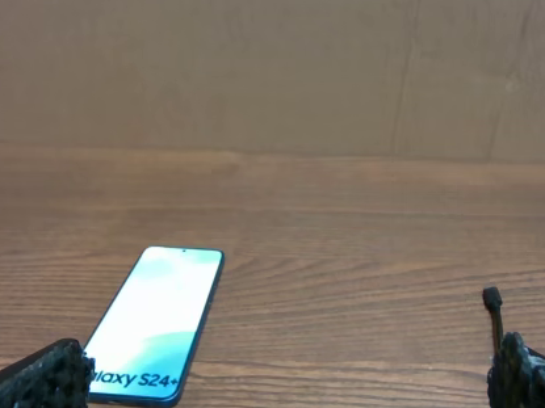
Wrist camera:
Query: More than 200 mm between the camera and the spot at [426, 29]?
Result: Yes
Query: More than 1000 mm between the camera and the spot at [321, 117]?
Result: No
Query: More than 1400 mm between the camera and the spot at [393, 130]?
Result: No
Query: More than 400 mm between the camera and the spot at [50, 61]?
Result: Yes
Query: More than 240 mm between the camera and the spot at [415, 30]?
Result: Yes
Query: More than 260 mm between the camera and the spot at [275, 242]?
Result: Yes
